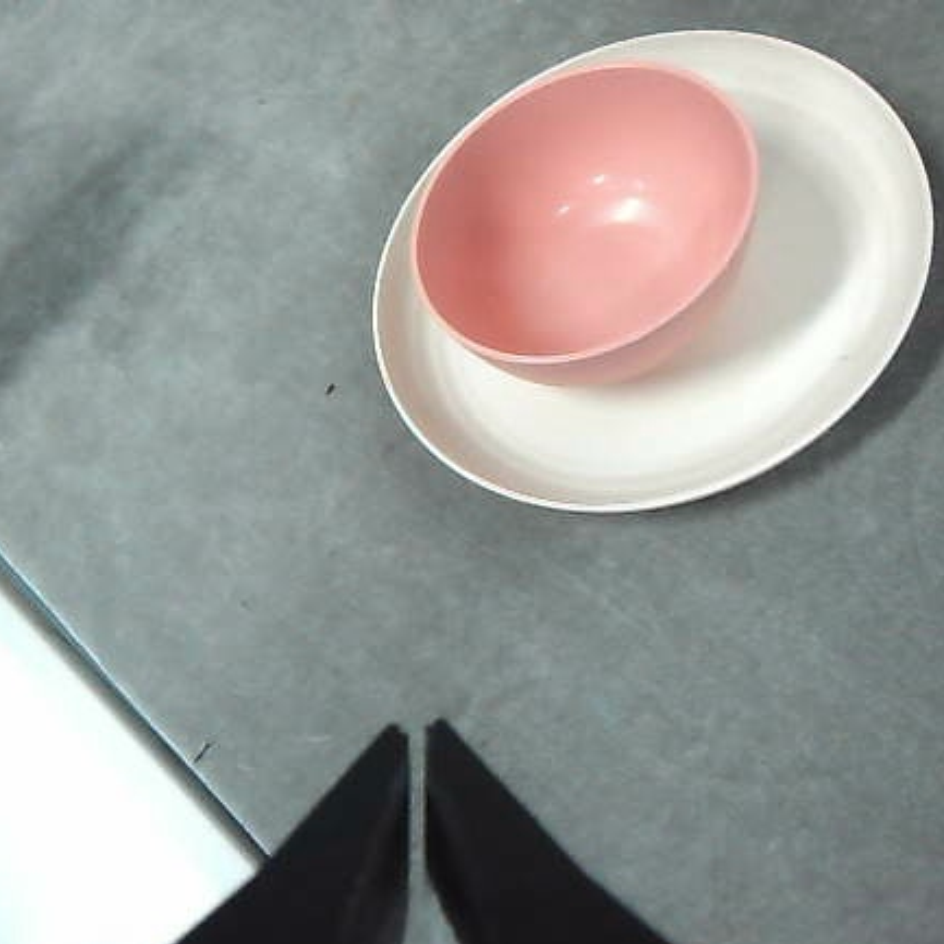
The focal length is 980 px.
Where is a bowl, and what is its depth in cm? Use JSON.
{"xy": [581, 219], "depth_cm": 38.8}
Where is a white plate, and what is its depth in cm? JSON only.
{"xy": [818, 310], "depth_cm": 34.9}
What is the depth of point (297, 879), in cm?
8.4
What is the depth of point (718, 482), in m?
0.33
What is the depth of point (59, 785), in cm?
39.9
